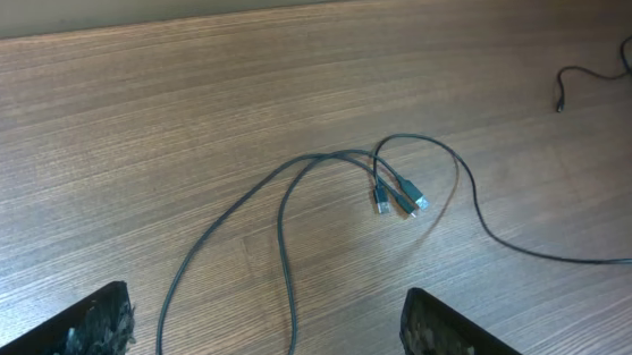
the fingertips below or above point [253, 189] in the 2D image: below
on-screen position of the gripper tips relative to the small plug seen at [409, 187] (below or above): below
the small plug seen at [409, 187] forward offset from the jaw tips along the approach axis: 325 millimeters
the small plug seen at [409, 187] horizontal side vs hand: right
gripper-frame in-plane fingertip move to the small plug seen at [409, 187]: 168 millimeters to the right, 141 millimeters down
